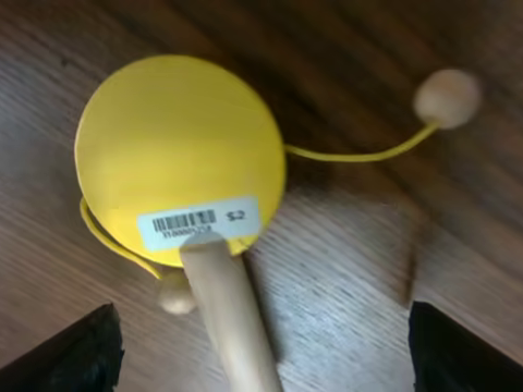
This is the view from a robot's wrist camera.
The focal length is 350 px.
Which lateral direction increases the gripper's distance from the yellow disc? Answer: right
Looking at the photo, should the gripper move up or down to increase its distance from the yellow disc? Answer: down
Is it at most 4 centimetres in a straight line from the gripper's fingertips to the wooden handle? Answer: yes
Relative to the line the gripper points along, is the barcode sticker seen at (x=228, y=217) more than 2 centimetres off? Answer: yes
